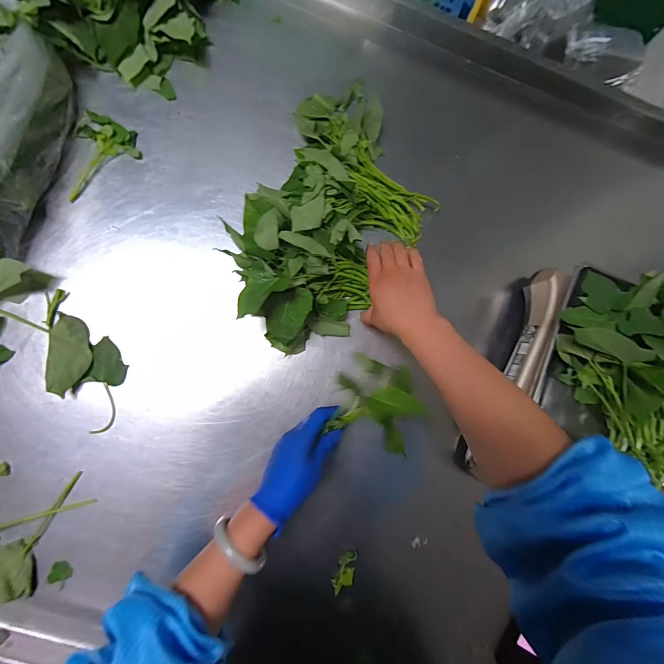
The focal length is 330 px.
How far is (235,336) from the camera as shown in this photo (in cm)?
52.2

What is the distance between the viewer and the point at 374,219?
538 mm

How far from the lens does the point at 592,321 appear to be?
0.41 metres

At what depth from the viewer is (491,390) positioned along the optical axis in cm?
32.4

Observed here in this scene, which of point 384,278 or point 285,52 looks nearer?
point 384,278

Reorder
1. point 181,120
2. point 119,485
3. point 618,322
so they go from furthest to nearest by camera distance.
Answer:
1. point 181,120
2. point 119,485
3. point 618,322

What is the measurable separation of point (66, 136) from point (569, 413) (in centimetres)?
81.0

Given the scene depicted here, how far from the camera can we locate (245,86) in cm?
53.8

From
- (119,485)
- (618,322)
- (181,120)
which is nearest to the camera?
(618,322)

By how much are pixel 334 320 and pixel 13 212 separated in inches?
18.26

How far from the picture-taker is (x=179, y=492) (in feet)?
1.59

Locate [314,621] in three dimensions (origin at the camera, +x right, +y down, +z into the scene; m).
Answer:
(-0.026, 0.417, 0.481)

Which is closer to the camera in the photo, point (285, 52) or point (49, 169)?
point (49, 169)

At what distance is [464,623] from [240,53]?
38.28 inches

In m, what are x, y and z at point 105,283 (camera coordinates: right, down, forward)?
(-0.338, -0.073, 0.498)

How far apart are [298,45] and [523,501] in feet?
2.30

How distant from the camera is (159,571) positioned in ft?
1.54

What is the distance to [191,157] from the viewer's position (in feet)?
1.71

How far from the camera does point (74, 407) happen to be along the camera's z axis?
474 mm

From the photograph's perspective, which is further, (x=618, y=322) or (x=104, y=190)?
(x=104, y=190)

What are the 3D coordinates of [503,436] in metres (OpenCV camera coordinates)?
(0.156, 0.095, 0.303)

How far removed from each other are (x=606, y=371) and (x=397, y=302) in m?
0.26

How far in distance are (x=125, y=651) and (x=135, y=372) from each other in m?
0.32
